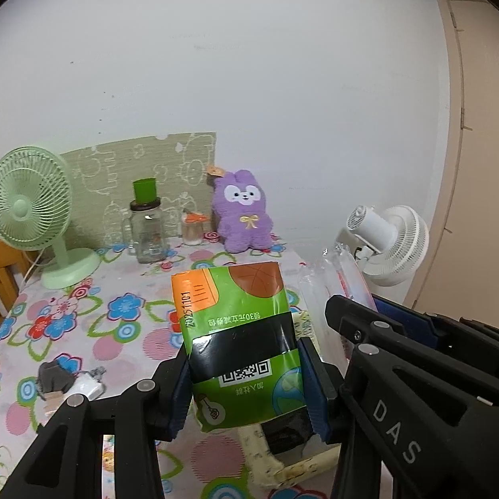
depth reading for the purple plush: 56.4 centimetres
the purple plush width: 11.6 centimetres
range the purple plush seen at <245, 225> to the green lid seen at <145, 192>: 23.8 centimetres
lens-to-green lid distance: 46.3 centimetres
